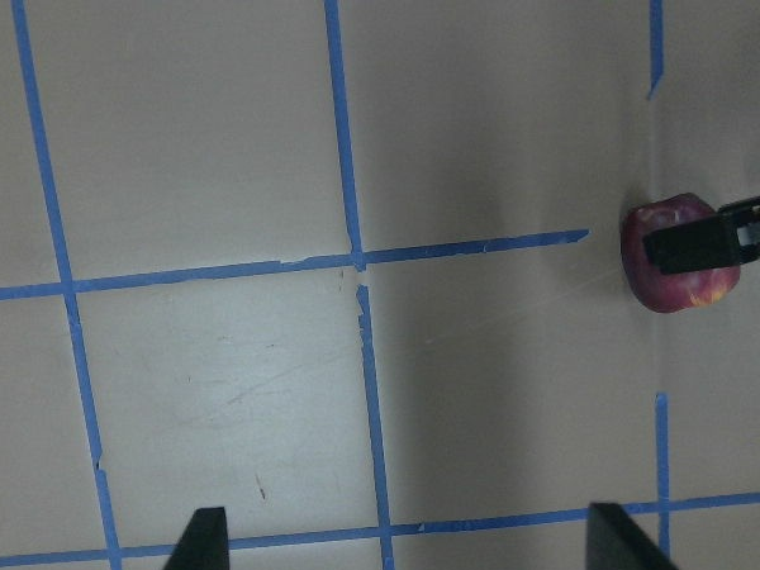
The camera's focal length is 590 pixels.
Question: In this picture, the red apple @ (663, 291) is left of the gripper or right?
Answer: right

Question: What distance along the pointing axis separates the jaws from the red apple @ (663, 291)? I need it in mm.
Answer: 264

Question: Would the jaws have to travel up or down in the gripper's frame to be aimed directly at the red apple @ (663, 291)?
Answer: up

